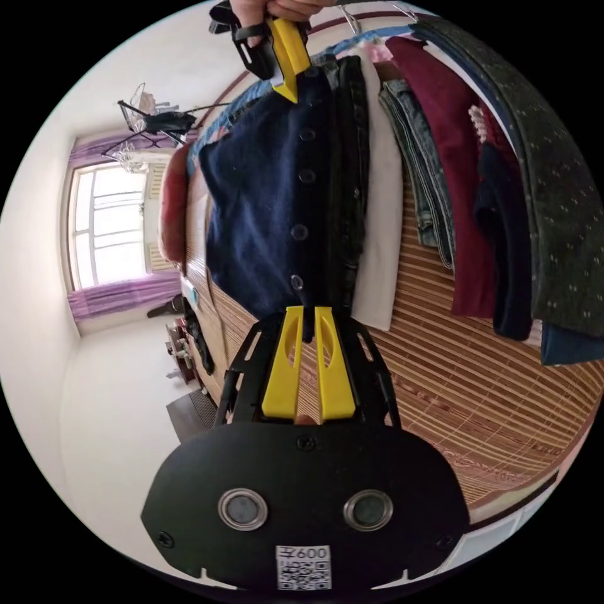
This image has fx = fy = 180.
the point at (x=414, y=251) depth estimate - 0.165 m.
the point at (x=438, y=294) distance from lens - 0.157 m.
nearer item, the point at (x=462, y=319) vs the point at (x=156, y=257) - The point at (x=462, y=319).
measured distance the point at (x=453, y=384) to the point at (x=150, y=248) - 4.693 m.
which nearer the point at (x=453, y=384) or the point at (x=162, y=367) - The point at (x=453, y=384).
